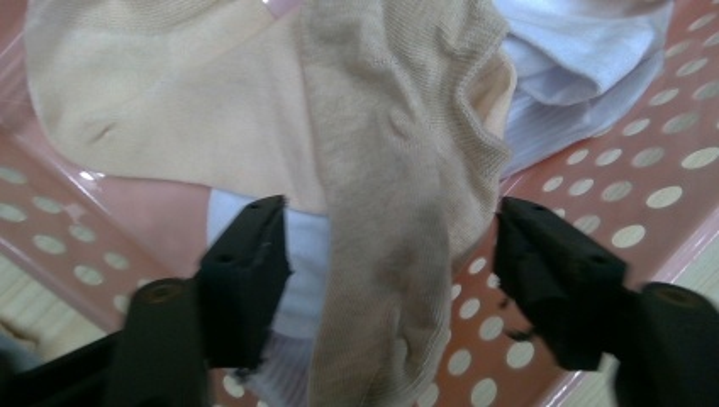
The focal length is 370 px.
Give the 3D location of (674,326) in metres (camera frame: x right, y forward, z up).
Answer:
(0.048, 0.056, -0.019)

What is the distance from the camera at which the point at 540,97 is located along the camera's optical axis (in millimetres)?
140

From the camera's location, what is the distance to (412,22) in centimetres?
11.5

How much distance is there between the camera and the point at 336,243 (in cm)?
13.7

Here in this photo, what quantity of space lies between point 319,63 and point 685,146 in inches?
4.71

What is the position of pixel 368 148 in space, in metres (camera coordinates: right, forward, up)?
(0.003, 0.131, 0.020)

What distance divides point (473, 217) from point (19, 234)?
0.143 metres

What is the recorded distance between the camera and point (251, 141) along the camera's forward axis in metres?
0.146

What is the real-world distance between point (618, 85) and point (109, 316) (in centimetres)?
19.8

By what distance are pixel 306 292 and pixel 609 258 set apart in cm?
11.1

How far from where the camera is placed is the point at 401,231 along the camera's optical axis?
12.1 cm

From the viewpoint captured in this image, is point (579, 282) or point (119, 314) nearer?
point (579, 282)

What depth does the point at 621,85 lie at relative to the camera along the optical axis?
0.469 ft

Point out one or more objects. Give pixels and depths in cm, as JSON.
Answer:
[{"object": "white sock", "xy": [579, 77], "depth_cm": 12.6}, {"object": "paler beige sock", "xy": [172, 111], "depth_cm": 14.5}]

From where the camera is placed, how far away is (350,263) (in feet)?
0.419

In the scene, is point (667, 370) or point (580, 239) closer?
point (667, 370)

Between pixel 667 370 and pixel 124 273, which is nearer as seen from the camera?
pixel 667 370

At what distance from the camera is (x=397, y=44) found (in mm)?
118
